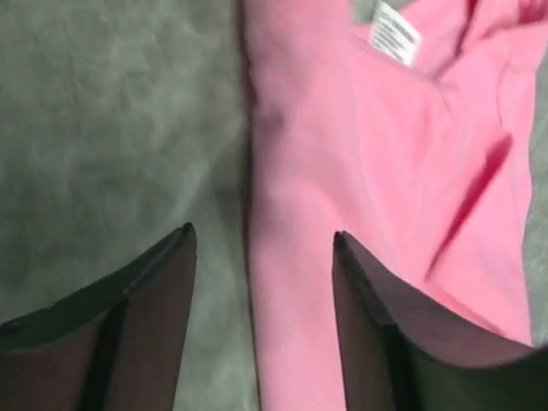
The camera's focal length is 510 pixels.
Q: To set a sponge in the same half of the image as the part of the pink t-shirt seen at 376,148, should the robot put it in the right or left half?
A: right
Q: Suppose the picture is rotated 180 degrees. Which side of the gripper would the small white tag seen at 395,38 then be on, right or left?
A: left
